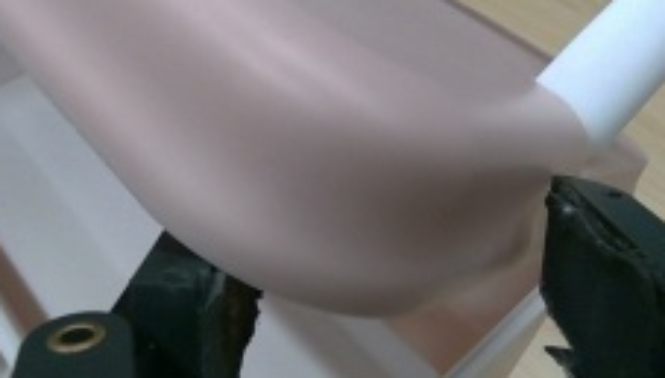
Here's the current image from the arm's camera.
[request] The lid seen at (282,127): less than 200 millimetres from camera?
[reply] yep
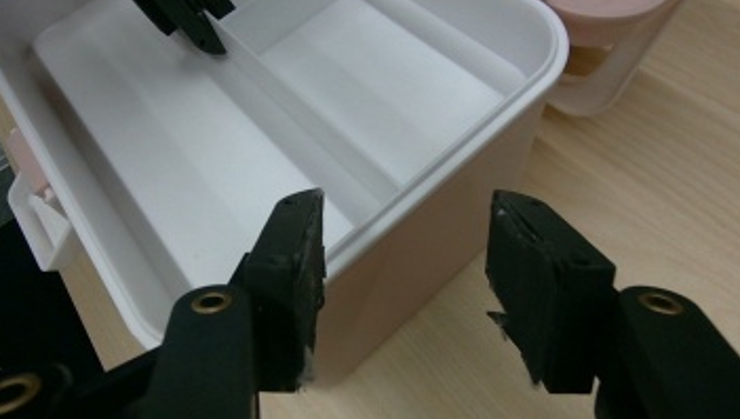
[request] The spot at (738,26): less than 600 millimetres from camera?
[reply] yep
